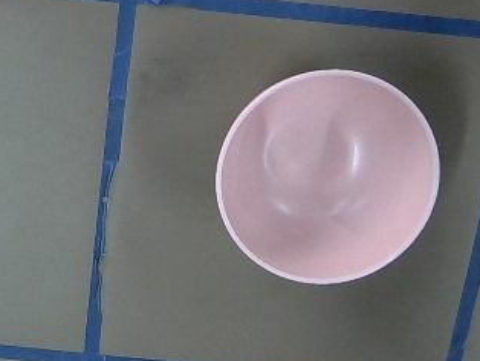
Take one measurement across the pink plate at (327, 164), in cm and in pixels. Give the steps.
Real size ≈ 12.0 cm
Opposite edges: (327, 71), (327, 282)
Apparent size = 282 − 71 = 211 px
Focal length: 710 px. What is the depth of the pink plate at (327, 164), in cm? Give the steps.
Distance = focal length × real size / apparent size = 710 × 12.0 / 211 = 40.4 cm
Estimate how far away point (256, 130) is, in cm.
42.5
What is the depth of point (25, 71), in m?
0.422
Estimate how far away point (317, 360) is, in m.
0.465
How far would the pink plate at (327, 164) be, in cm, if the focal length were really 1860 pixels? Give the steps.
Distance = focal length × real size / apparent size = 1860 × 12.0 / 211 = 105.8 cm
